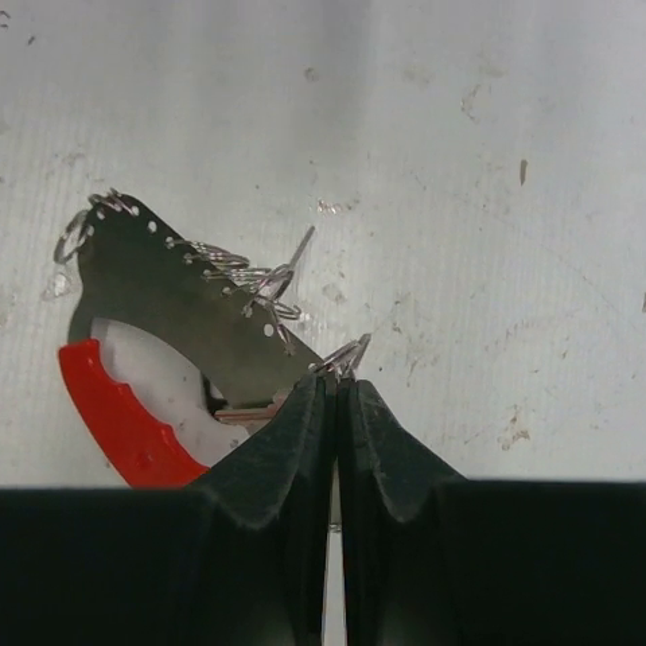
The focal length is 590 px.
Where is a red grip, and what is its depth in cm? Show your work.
Location: (147, 454)
Edge pixels: (97, 440), (139, 404)
Size in the image = sqrt((139 - 97)^2 + (440 - 404)^2) = 55 px
Physical size ≈ 2.1 cm
Distance = focal length * physical size / size in the image = 590 * 2.1 / 55 = 22.5 cm
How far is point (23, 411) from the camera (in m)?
0.23
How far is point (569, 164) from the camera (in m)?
0.29
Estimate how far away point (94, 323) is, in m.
0.23
